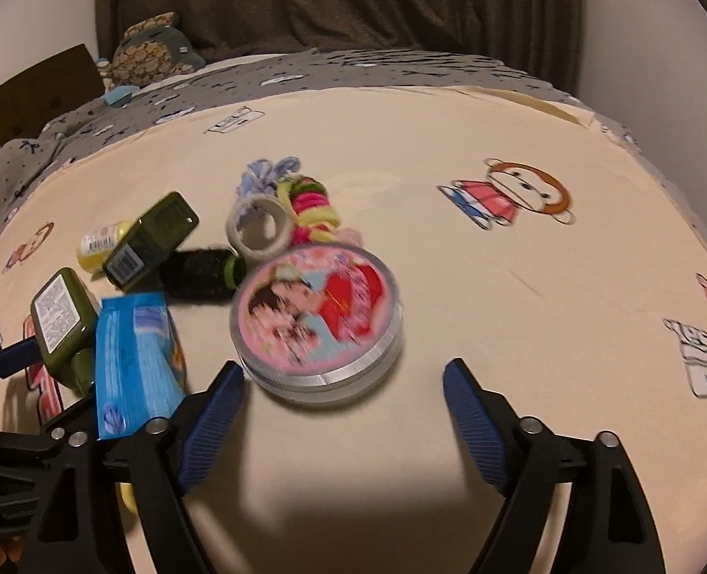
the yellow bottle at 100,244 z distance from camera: 16 centimeters
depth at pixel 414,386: 12 centimeters
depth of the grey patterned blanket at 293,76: 51 centimeters
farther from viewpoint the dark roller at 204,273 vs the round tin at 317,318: the dark roller
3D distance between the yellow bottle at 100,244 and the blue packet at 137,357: 12 centimeters
